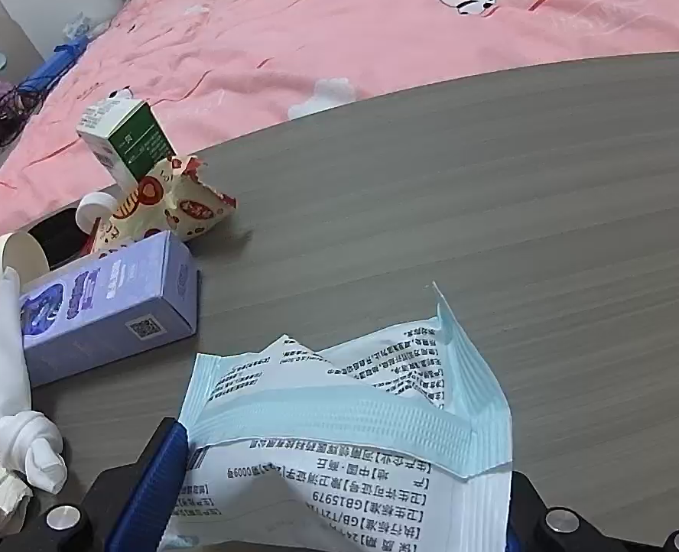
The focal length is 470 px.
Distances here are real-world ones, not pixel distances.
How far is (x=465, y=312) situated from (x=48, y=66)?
1828 millimetres

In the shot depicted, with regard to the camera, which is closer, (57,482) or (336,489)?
(336,489)

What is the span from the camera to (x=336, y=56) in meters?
0.492

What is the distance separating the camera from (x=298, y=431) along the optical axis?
0.294 ft

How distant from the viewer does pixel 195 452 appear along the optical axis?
9.7 centimetres

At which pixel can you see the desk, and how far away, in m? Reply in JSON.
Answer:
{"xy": [619, 254], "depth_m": 0.176}

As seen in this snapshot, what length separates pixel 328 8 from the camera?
24.87 inches

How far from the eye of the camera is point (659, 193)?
189 millimetres

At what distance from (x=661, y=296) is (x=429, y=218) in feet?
0.364

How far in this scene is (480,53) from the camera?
425 millimetres

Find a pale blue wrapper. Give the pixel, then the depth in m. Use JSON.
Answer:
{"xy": [352, 445], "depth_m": 0.085}

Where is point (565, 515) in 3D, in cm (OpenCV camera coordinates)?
(4.2, 4.3, 7.1)

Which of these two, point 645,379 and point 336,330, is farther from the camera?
point 336,330

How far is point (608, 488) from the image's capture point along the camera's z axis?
123 mm

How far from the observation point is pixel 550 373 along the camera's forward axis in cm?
15.4

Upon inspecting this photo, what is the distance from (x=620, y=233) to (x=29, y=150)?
929 millimetres

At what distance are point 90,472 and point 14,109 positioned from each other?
1534 mm

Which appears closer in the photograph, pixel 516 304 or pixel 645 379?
pixel 645 379

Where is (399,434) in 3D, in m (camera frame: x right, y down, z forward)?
(0.012, 0.030, 0.086)
